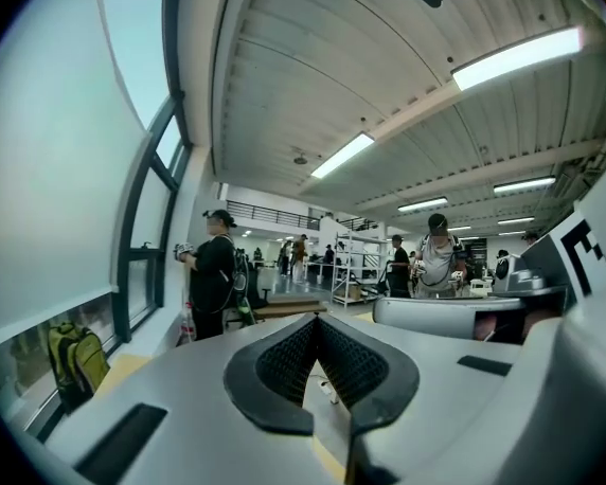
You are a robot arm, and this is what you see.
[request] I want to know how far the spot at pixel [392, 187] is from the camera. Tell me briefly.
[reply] The spot at pixel [392, 187] lies at roughly 125.4 in from the camera.
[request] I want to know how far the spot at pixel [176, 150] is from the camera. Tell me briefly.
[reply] The spot at pixel [176, 150] lies at roughly 64.5 in from the camera.
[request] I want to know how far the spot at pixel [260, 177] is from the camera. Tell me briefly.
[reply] The spot at pixel [260, 177] lies at roughly 133.2 in from the camera.
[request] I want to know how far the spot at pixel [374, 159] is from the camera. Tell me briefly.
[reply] The spot at pixel [374, 159] lies at roughly 91.9 in from the camera.
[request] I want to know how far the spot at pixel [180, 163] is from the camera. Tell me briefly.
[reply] The spot at pixel [180, 163] lies at roughly 69.0 in from the camera.
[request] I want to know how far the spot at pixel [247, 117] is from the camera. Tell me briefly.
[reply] The spot at pixel [247, 117] lies at roughly 67.5 in from the camera.
